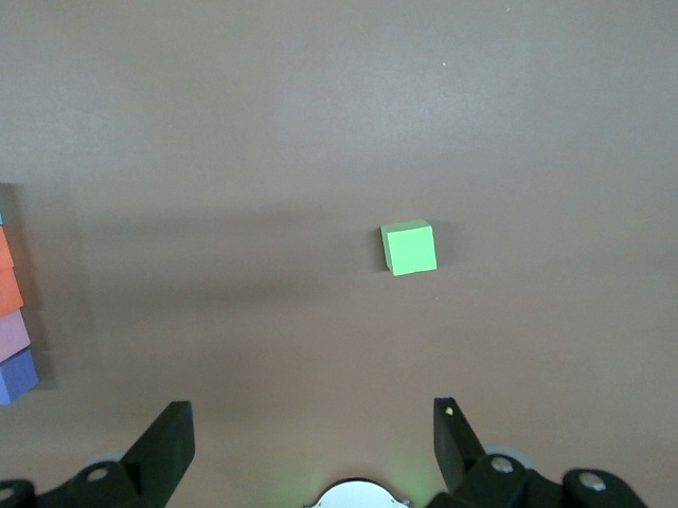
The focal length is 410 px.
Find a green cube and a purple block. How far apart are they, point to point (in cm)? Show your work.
Green cube: at (408, 240), depth ≈ 53.6 cm
Purple block: at (15, 341), depth ≈ 59.9 cm
Gap in the image plane ≈ 58.7 cm
Depth gap = 59.9 − 53.6 = 6.3 cm
Total distance = √(gap in the image plane² + depth gap²) = √(58.7² + 6.3²) = 59.0 cm
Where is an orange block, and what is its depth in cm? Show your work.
Pixel: (11, 296)
Edges: (11, 269), (11, 311)
Span in the image = 311 − 269 = 42 px
Real span ≈ 6.2 cm
Depth = focal length × real span / span in the image = 410 × 6.2 / 42 = 60.5 cm
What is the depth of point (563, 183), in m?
0.57
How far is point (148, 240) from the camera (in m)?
0.59
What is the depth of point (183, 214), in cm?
58.3
